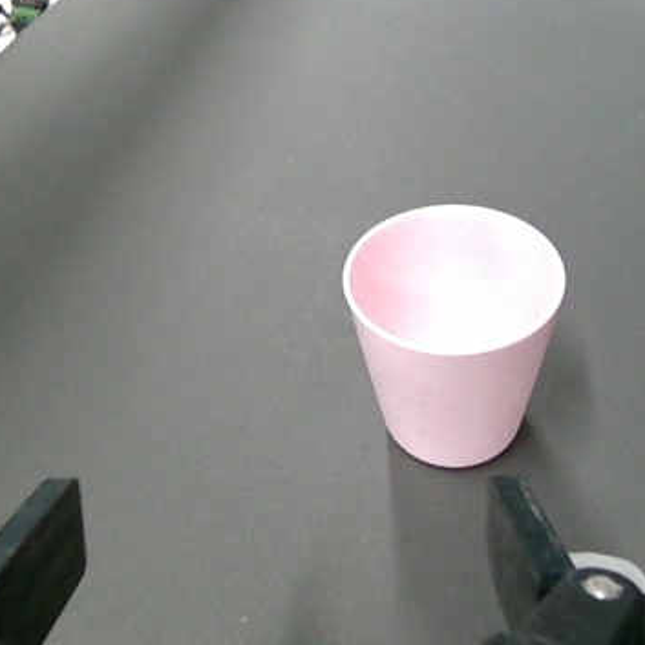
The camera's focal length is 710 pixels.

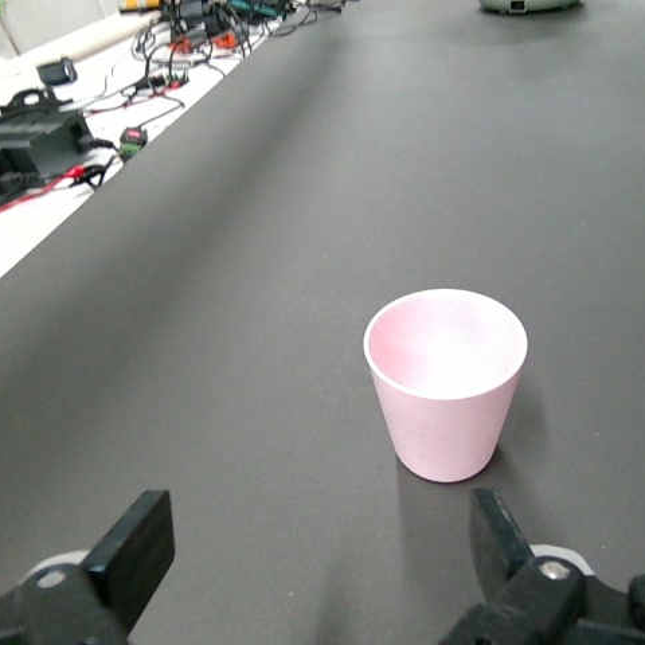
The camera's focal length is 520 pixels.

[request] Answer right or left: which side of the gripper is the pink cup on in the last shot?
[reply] right
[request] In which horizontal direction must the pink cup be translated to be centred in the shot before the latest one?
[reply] left
